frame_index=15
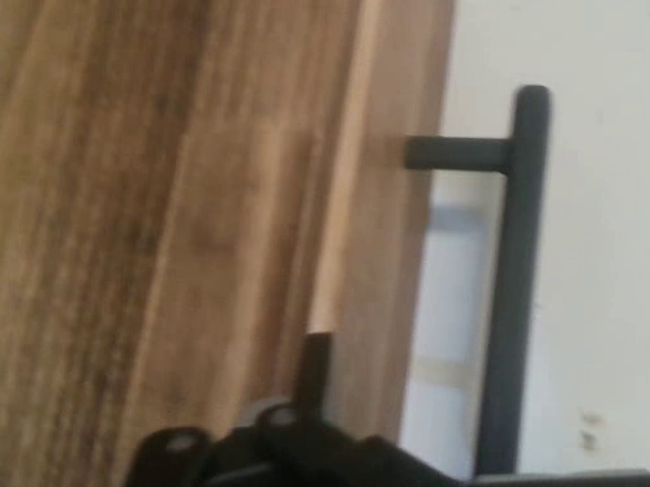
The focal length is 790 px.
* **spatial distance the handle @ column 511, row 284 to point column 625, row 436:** 9.2 cm.
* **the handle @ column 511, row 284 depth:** 27.9 cm.
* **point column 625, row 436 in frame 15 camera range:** 31.7 cm.
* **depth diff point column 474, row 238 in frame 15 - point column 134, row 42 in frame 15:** 8.6 cm.
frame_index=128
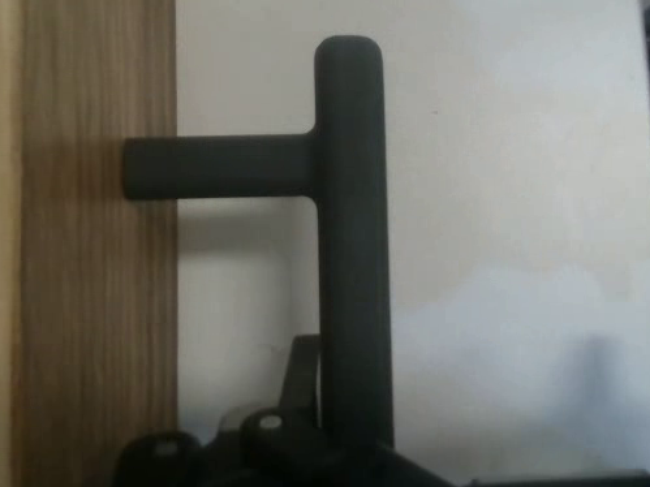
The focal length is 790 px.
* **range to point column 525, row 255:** 22.4 cm.
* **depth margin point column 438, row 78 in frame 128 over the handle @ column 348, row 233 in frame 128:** 8.3 cm.
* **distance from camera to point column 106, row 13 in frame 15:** 27.9 cm.
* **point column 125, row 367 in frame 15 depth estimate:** 24.6 cm.
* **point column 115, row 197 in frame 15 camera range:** 26.1 cm.
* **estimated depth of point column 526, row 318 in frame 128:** 22.3 cm.
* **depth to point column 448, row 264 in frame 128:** 22.5 cm.
